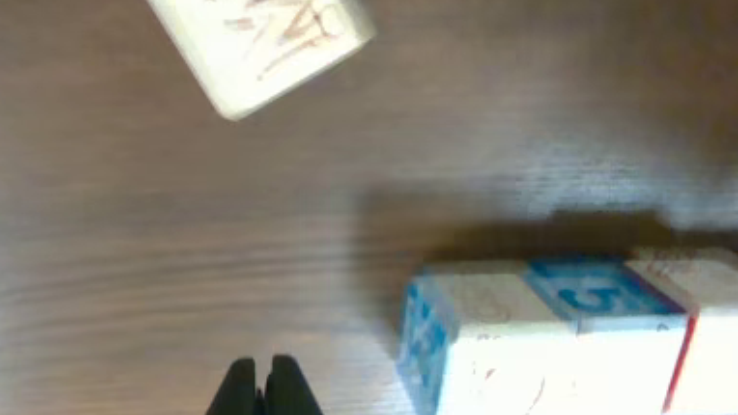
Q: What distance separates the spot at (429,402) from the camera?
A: 16.6 centimetres.
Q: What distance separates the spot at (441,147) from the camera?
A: 16.8 centimetres.
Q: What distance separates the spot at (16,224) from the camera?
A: 14.8 centimetres.
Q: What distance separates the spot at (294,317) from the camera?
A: 17.8 centimetres.
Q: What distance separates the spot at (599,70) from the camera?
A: 17.0 centimetres.
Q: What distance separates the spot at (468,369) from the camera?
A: 15.8 centimetres.
